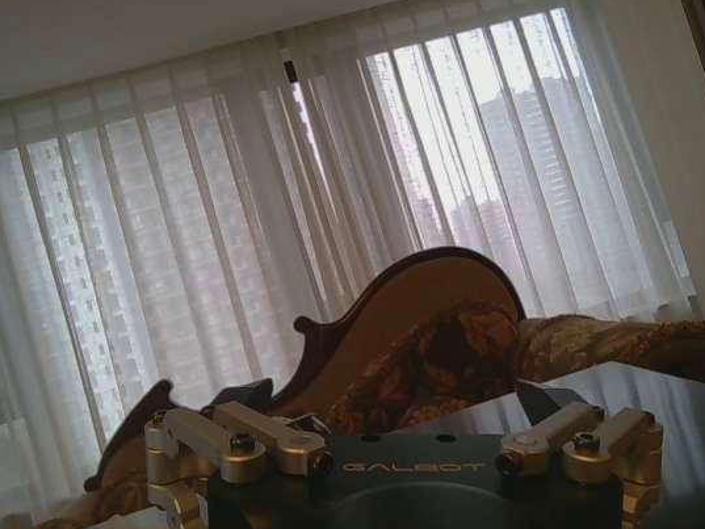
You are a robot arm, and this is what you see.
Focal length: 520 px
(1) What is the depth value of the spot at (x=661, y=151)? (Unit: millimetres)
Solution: 2044 mm
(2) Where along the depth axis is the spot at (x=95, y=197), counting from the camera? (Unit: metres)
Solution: 2.493 m
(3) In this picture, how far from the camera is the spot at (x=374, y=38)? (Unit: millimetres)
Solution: 2645 mm
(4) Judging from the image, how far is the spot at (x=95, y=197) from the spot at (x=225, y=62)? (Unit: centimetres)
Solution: 91.3 cm
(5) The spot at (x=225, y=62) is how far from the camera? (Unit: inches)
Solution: 101.4 in
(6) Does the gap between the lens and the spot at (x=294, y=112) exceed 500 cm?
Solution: no
